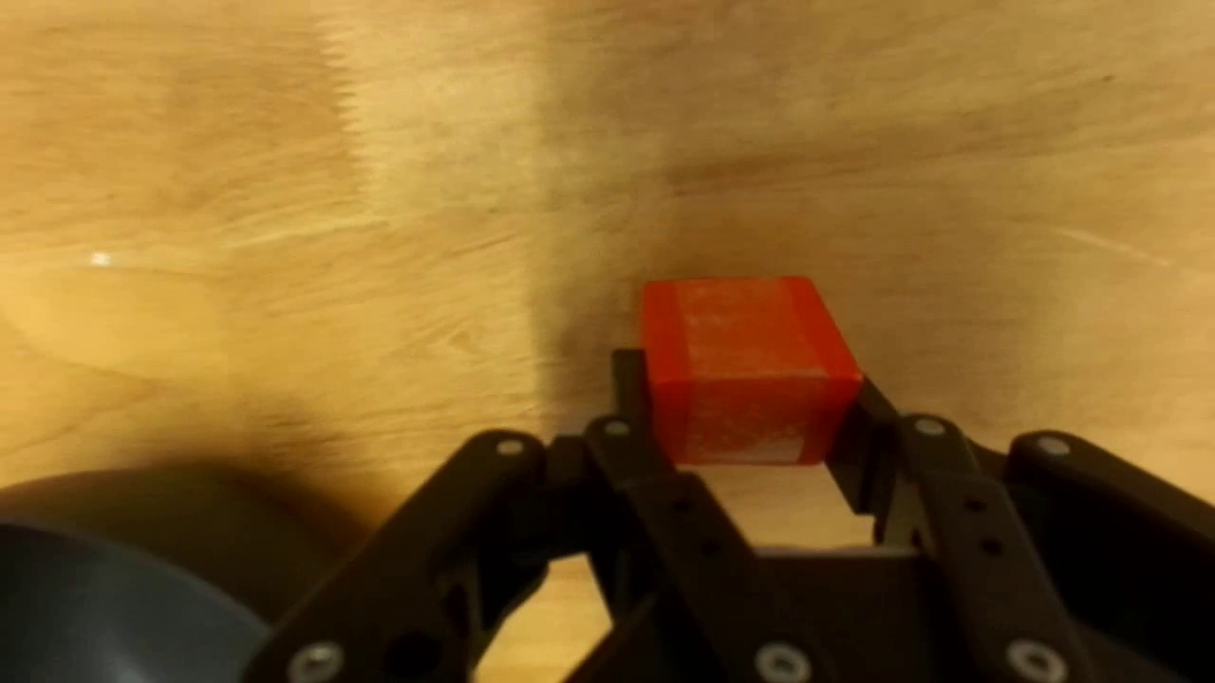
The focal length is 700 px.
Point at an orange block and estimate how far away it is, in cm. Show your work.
Location: (750, 327)
Edge pixels: (646, 370), (860, 370)
Apparent size = 860 − 646 = 214 px
True size ≈ 4.2 cm
Distance = focal length × true size / apparent size = 700 × 4.2 / 214 = 13.7 cm
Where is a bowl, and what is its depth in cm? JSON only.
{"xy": [113, 607], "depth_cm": 24.5}
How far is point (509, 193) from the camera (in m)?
0.190
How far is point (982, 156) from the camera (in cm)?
17.2
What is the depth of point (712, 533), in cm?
9.1
